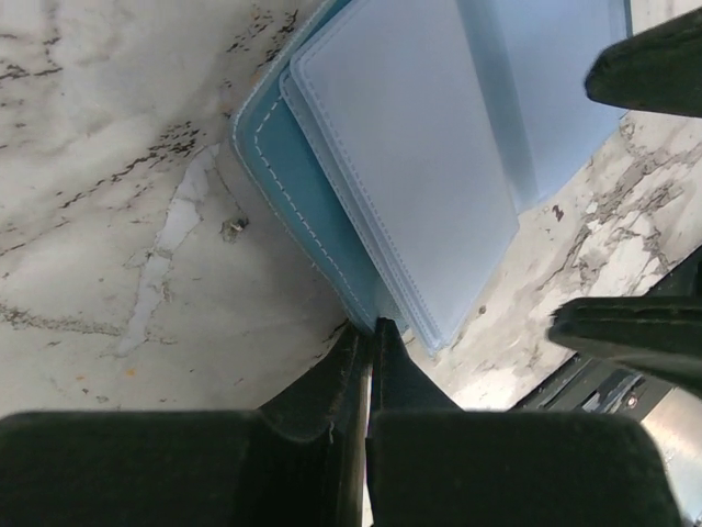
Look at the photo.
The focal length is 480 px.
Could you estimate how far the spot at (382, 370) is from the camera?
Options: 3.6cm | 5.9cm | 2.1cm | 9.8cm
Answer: 9.8cm
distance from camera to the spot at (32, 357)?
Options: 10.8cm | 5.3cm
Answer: 10.8cm
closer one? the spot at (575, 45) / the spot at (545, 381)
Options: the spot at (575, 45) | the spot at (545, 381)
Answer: the spot at (575, 45)
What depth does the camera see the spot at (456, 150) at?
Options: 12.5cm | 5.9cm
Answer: 12.5cm
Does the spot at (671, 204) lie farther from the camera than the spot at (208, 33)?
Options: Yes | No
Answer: Yes
